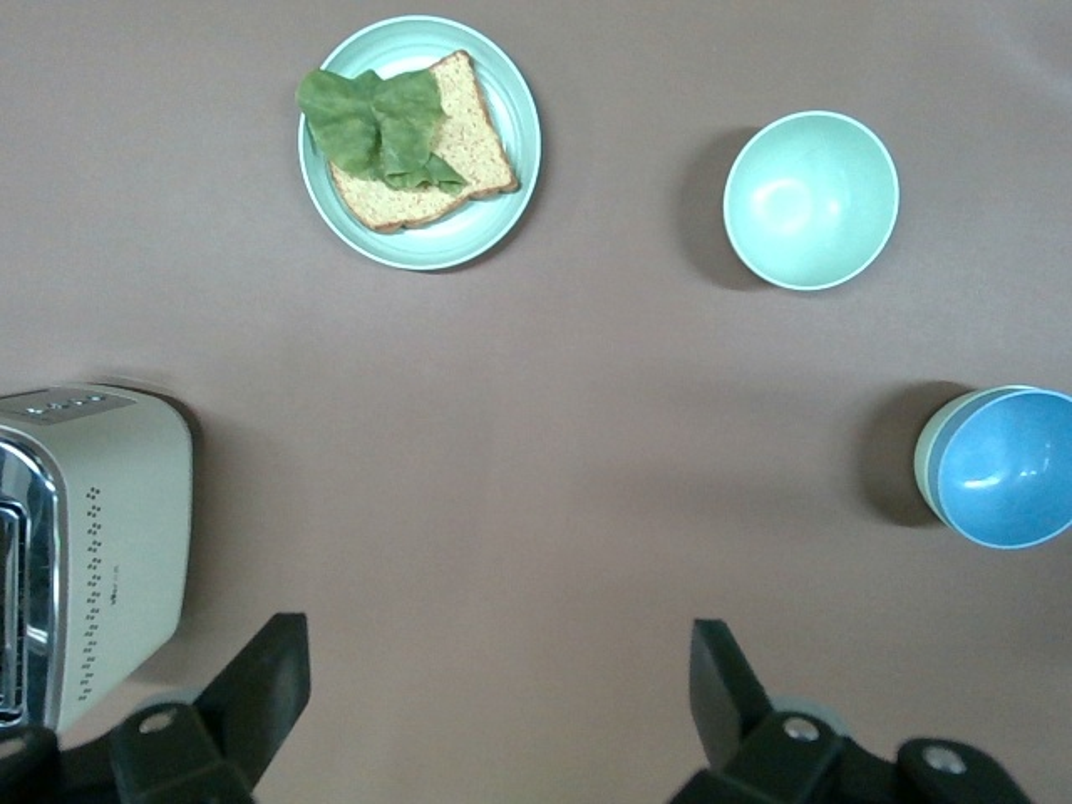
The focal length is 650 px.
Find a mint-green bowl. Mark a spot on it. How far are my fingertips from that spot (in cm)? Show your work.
Where the fingertips would meet: at (500, 654), depth ≈ 16.4 cm
Mint-green bowl: at (813, 191), depth ≈ 53.9 cm
Ahead = object depth − fingertip depth = 53.9 − 16.4 = 37.5 cm
Right of the fingertips ≈ 23.8 cm
Down from the fingertips ≈ -24.4 cm
Distance = √(ahead² + right² + down²) = √(37.5² + 23.8² + (-24.4)²) = 50.7 cm
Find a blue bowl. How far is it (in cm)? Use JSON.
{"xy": [995, 481], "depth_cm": 56.3}
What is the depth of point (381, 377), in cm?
57.9
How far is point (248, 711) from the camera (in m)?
0.121
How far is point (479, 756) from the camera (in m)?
0.636
